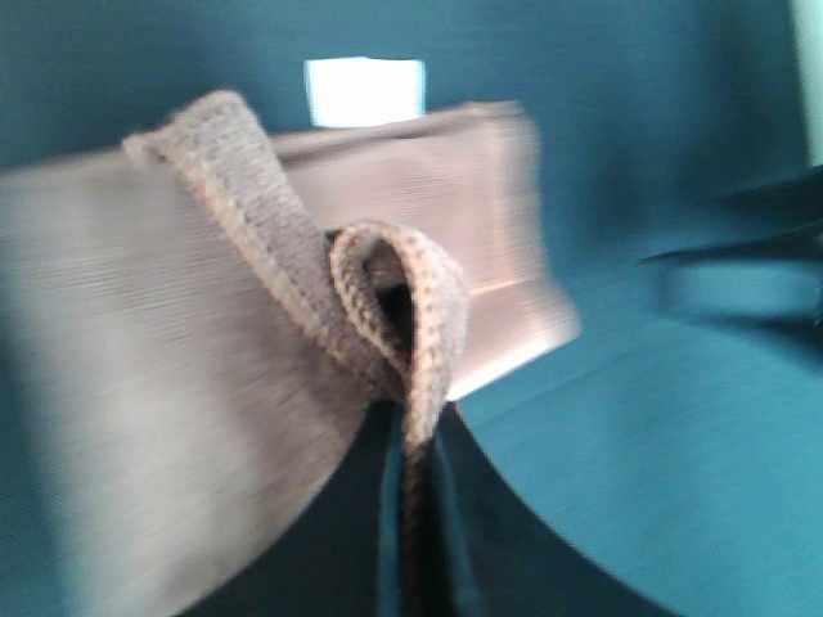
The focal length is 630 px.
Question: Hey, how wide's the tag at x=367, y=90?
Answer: Approximately 2.6 centimetres.

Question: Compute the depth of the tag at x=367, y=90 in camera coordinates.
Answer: Approximately 24.7 centimetres.

